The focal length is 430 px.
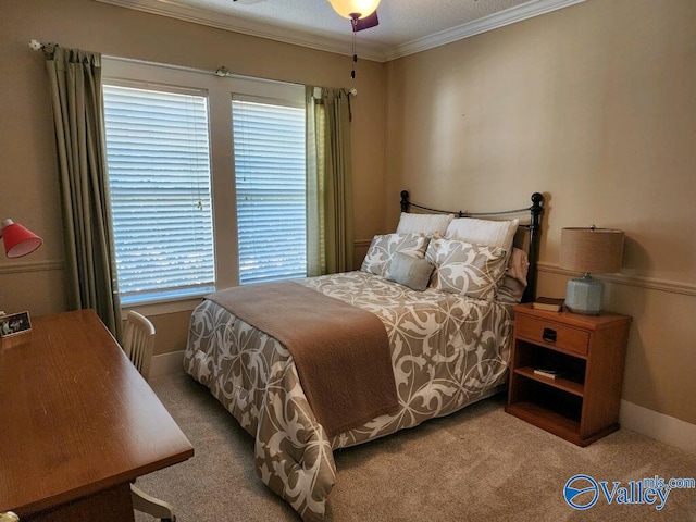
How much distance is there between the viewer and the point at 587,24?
2617 mm

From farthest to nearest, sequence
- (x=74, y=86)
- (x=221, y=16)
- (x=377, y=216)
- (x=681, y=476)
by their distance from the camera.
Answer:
(x=377, y=216), (x=221, y=16), (x=74, y=86), (x=681, y=476)

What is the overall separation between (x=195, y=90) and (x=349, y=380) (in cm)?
238

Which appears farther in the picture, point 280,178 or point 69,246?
point 280,178

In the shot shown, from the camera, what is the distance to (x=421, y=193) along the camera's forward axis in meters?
3.88

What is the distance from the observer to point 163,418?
121cm

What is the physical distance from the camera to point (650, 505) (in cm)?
194

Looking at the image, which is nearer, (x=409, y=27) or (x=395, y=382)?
(x=395, y=382)

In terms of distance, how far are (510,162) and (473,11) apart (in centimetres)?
109

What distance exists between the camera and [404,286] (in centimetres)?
306

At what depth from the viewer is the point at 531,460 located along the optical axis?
224 centimetres

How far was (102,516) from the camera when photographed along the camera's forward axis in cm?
101

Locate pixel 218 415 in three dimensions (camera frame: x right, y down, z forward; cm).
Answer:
(-81, 96, 267)

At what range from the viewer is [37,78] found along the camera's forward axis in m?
2.61

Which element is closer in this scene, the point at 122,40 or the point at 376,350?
the point at 376,350

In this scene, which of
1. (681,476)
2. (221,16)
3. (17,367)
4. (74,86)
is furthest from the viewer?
(221,16)

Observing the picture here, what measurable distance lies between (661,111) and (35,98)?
3.62m

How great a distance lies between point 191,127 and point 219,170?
0.35m

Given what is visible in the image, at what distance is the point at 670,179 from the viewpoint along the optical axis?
7.61ft

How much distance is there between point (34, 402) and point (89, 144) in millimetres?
1957

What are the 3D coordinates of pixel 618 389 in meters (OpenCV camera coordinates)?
(1.61, 0.77, 2.56)

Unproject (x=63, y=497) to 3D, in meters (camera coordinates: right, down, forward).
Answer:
(-0.61, 0.50, 0.92)

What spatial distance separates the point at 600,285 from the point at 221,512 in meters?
2.28
